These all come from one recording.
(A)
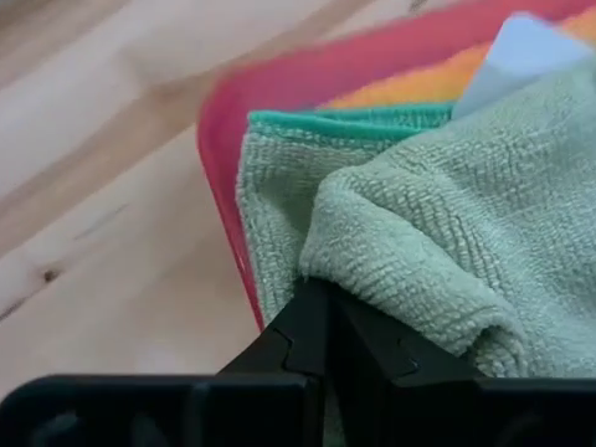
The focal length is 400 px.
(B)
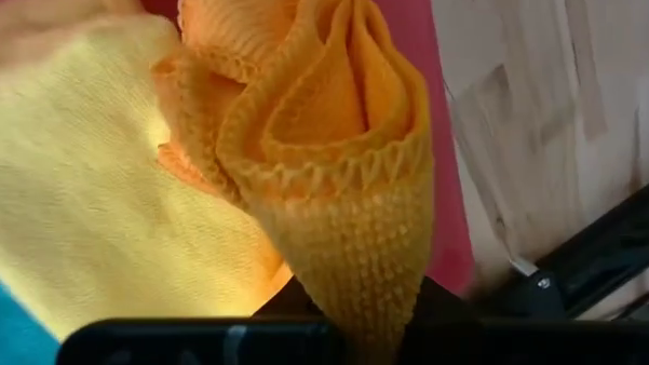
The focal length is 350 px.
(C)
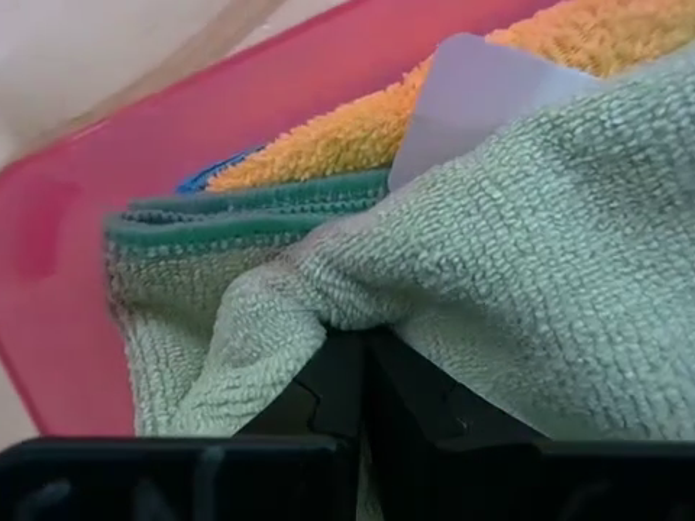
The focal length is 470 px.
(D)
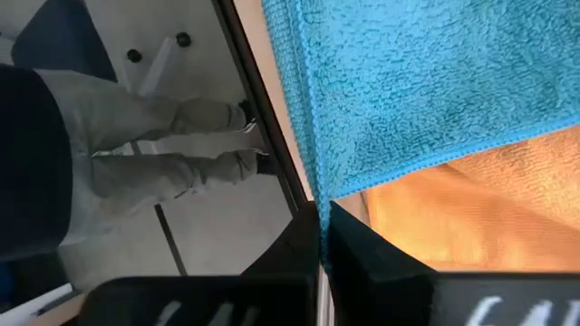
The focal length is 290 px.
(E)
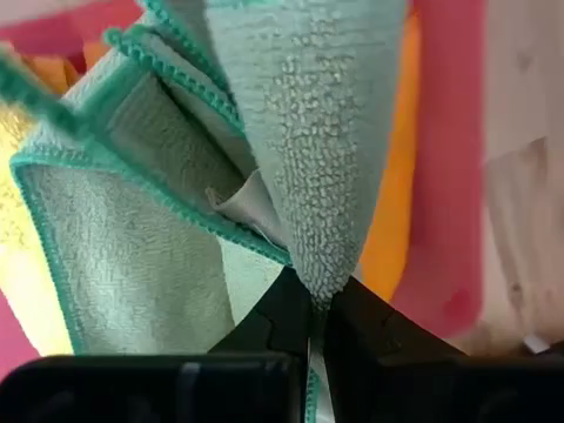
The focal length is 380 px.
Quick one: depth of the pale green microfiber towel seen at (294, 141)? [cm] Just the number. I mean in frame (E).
8.3
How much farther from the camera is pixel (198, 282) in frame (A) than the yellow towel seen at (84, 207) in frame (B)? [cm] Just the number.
5.0
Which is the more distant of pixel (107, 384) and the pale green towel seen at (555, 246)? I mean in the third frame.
pixel (107, 384)
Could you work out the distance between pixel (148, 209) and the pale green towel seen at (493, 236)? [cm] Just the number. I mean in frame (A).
13.5
